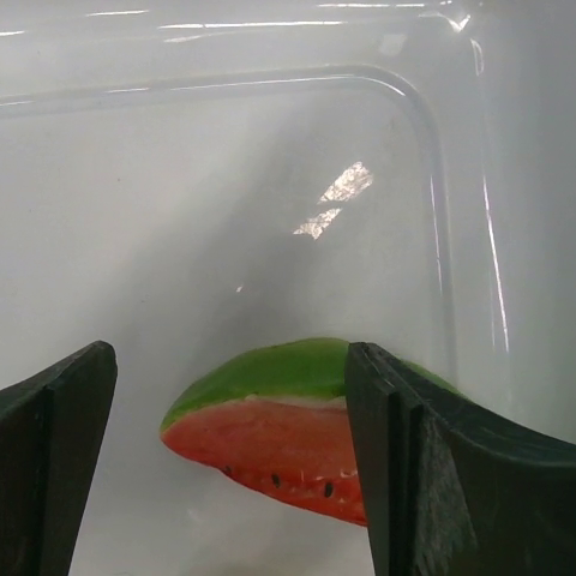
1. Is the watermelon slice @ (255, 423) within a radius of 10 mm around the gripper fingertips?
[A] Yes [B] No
B
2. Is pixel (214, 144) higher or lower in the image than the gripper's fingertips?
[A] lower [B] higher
B
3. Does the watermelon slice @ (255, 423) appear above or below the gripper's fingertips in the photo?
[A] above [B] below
B
